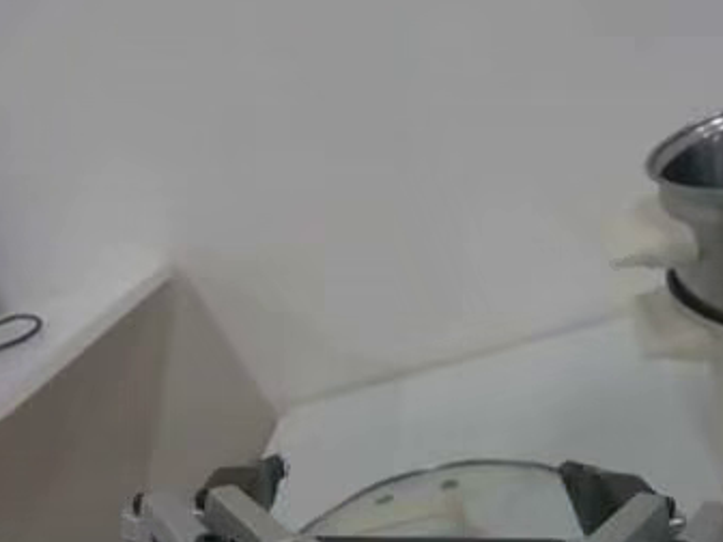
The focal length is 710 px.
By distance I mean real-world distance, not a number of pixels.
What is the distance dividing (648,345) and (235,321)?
51.6cm

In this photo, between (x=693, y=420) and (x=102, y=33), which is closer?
(x=693, y=420)

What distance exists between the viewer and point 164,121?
0.772 metres

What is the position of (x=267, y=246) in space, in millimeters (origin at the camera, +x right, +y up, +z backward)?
(-102, 26, -791)

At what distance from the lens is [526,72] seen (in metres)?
0.703

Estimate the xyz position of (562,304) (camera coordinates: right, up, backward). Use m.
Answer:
(0.218, -0.036, -0.756)

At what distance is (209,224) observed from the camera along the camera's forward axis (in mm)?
794

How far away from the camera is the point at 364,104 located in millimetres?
736

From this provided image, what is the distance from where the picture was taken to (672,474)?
487 mm

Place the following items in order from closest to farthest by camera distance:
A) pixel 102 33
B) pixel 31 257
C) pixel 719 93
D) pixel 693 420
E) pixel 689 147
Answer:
pixel 689 147 < pixel 693 420 < pixel 719 93 < pixel 102 33 < pixel 31 257

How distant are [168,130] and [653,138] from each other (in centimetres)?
50.4

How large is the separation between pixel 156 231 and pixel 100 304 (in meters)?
0.134

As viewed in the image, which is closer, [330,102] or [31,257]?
[330,102]

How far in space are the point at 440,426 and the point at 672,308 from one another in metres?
0.301

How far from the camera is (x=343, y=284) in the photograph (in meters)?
0.789

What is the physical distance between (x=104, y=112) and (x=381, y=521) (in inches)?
20.46

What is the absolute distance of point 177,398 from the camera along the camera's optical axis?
856 mm

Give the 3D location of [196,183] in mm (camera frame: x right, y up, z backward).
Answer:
(-178, 94, -785)

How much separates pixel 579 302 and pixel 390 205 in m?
0.229

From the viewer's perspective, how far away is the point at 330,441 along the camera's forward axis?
710mm

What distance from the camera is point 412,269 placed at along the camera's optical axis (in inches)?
30.42

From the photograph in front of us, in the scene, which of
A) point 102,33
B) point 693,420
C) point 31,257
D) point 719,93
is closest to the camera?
point 693,420

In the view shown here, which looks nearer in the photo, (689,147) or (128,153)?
(689,147)
